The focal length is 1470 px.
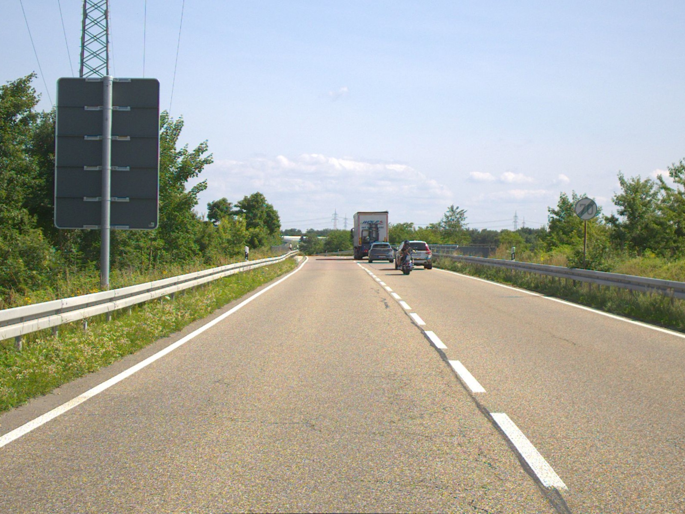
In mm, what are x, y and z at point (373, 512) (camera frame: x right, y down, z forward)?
(175, 1420, 8228)

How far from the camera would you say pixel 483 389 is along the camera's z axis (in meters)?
15.2

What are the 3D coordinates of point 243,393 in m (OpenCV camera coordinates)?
(-0.97, 1.34, 14.50)

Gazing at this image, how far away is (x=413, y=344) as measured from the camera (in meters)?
21.5

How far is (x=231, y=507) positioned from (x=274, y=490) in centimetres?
59

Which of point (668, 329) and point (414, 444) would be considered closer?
point (414, 444)

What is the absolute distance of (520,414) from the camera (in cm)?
1293

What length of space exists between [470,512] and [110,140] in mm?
24696

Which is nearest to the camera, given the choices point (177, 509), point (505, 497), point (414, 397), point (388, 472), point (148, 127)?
point (177, 509)

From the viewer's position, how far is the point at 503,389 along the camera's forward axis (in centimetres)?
1517

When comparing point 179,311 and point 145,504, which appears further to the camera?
point 179,311

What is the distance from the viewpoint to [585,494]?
885 centimetres

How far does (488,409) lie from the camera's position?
13366mm

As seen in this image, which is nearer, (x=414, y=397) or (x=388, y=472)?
(x=388, y=472)

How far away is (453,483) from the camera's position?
9211mm

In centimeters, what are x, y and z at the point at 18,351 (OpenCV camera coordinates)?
(-320, 93, 1444)

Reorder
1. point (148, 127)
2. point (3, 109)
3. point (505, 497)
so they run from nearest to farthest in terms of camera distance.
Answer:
1. point (505, 497)
2. point (148, 127)
3. point (3, 109)

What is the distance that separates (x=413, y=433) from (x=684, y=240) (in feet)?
151

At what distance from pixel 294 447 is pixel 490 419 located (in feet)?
7.85

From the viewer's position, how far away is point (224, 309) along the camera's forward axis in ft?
99.0

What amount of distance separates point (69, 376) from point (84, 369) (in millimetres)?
449

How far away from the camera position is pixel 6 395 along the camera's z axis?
12.4m

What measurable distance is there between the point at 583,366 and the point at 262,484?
9659 mm
